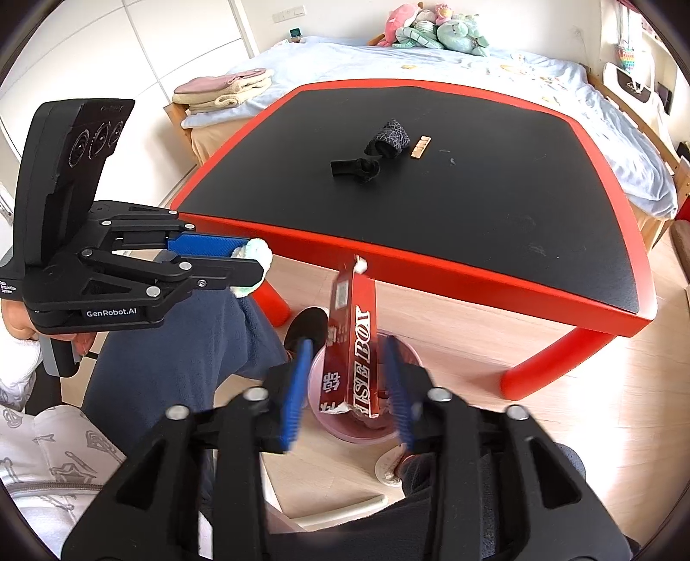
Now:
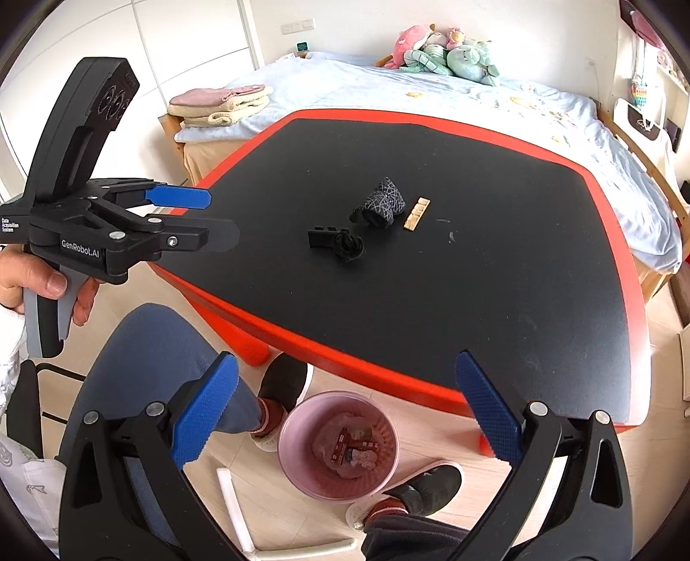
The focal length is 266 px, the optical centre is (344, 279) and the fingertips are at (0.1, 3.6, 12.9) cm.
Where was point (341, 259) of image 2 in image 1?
[361, 179]
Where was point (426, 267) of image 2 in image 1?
[434, 182]
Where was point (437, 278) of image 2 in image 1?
[444, 190]
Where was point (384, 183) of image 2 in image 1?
[391, 122]
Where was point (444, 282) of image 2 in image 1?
[451, 193]
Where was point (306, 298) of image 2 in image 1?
[333, 212]
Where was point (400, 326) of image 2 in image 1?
[417, 224]
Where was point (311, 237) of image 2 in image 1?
[333, 166]
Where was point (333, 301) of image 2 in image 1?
[357, 211]
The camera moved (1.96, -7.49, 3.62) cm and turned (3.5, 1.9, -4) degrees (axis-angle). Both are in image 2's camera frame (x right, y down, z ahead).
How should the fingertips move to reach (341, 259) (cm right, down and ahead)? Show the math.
Match in image 1: (361, 179)
Lens distortion: too large to triangulate
Depth by eye ≈ 26.6 cm
Right of the camera = (x − centre x) × depth ÷ focal length = (341 − 344) × 26.6 ÷ 266 = -0.3 cm
Down from the camera = (y − centre y) × depth ÷ focal length = (259 − 279) × 26.6 ÷ 266 = -2.0 cm
Offset = (right, down, depth) − fingertips = (-0.3, -2.0, 26.6) − (0.1, 3.6, 12.9) = (-0.4, -5.6, 13.7) cm
Between the fingers? no
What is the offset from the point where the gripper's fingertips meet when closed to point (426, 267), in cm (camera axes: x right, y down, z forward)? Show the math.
Match in image 1: (434, 182)
Lens distortion: too large to triangulate
Depth by eye ≈ 25.0 cm
Right of the camera ≈ 7.9 cm
Down from the camera ≈ -1.2 cm
Offset = (right, down, depth) − fingertips = (7.9, -1.2, 25.0) − (0.1, 3.6, 12.9) = (7.8, -4.8, 12.1) cm
Between the fingers? no
